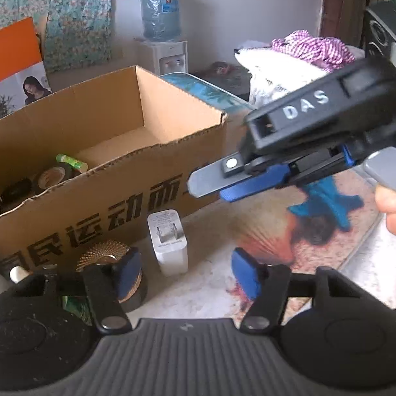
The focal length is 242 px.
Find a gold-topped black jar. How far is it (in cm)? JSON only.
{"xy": [96, 254], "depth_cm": 19.8}
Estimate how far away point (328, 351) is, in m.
0.043
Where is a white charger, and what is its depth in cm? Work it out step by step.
Position in the image: (169, 244)
Opposite edges: (153, 247), (186, 239)
Apparent size = √((186 − 153)² + (247 − 239)²) = 34 px
True size ≈ 2.9 cm
Depth = focal length × true size / apparent size = 242 × 2.9 / 34 = 20.6 cm
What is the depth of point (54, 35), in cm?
115.2
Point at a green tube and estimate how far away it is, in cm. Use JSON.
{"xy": [72, 162], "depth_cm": 33.7}
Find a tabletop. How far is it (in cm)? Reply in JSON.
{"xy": [297, 234], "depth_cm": 25.6}
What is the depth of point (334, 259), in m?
0.229
